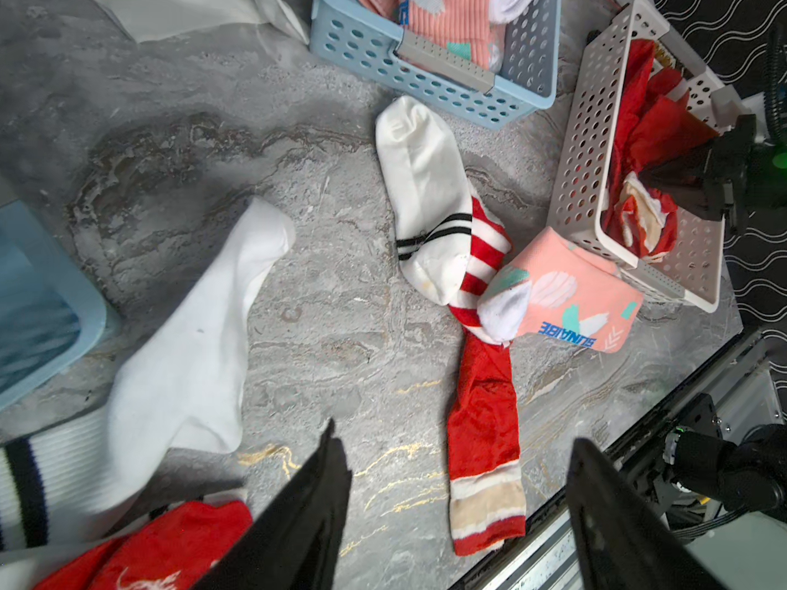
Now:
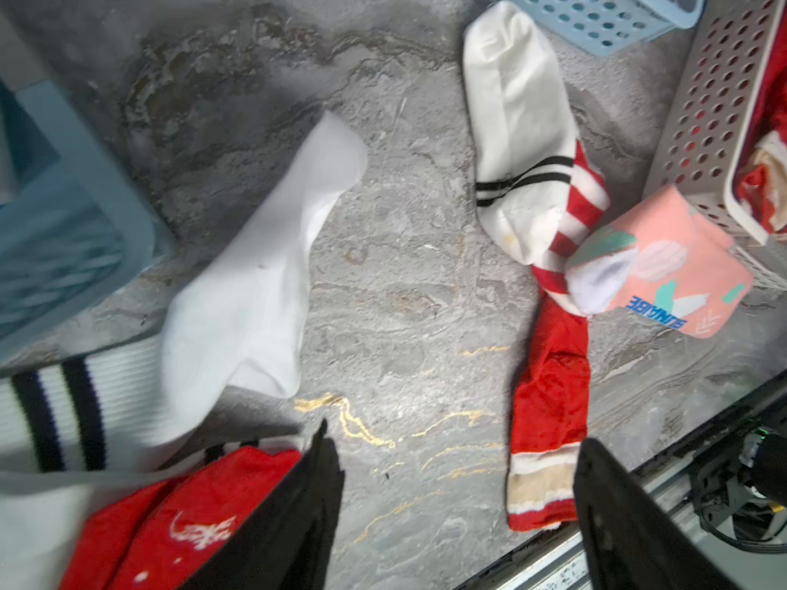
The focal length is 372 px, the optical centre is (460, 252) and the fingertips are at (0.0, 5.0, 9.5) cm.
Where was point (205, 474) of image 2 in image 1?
[150, 530]
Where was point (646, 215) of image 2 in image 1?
[533, 253]
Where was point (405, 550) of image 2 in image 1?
out of view
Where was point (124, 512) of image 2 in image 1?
[68, 578]
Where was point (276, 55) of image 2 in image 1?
[212, 153]
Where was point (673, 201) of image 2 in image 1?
[552, 240]
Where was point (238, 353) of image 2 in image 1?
[181, 413]
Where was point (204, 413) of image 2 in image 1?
[149, 474]
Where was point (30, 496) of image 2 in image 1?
out of view
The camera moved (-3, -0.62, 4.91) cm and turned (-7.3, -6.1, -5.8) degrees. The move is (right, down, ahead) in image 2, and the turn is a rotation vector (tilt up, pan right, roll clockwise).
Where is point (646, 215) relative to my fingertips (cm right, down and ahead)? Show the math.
Same point in image 1: (533, 253)
Lens distortion: small
Without the rotation = (533, 253) rotated by (7.3, 6.1, 5.8) degrees = (578, 214)
Disparity in x = 578 − 646 = -68 px
Pixels from centre = 578 − 460 = 118 px
Depth = (focal length × move right − pixels from centre × move ahead) ÷ disparity = (372 × (-3) − 118 × 4.91) ÷ (-68) = (-1116 − 579.38) ÷ (-68) = -1695.38 ÷ (-68) = 24.9 cm
Right of the camera = (x − centre x) × depth ÷ focal length = (646 − 460) × 24.9 ÷ 372 = 12.4 cm
Down from the camera = (y − centre y) × depth ÷ focal length = (215 − 252) × 24.9 ÷ 372 = -2.5 cm
From the fingertips = (right, down, depth) − fingertips = (12.4, -2.5, 24.9) − (0.0, 5.0, 9.5) = (12.4, -7.5, 15.4) cm
Between the fingers? no
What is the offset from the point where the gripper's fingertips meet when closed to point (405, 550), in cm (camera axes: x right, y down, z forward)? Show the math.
Same point in image 1: out of view, so can't triangulate
Depth ≈ 26.6 cm
Right of the camera ≈ -3.9 cm
Down from the camera ≈ 20.0 cm
From the fingertips = (right, down, depth) − fingertips = (-3.9, 20.0, 26.6) − (0.0, 5.0, 9.5) = (-3.9, 15.0, 17.1) cm
Between the fingers? no
